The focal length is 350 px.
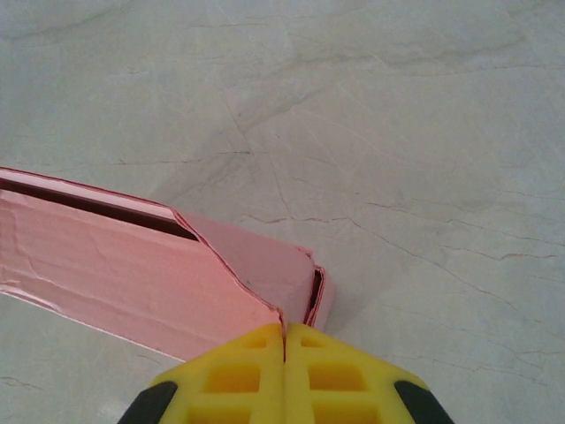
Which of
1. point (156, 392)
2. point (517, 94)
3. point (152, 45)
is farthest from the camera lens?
point (152, 45)

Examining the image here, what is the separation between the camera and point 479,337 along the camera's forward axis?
190mm

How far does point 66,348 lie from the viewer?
22.5cm

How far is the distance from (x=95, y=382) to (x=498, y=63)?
33.6 centimetres

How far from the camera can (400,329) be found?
197mm

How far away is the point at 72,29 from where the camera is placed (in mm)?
305

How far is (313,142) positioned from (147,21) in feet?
0.614

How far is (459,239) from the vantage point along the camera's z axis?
20.6 cm

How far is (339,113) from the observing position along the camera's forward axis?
241 millimetres

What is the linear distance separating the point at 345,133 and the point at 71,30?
0.264m

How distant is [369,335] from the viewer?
0.199 meters

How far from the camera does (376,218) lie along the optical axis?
8.54 inches

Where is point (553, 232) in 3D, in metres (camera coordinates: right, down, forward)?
(0.156, 0.012, 0.199)

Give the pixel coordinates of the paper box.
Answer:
[133,265]

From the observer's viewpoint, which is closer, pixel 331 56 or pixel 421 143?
pixel 421 143

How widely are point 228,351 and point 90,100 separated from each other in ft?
0.913

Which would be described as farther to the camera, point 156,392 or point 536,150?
point 536,150

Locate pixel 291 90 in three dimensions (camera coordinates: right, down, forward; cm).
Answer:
(0.6, -8.8, 25.2)
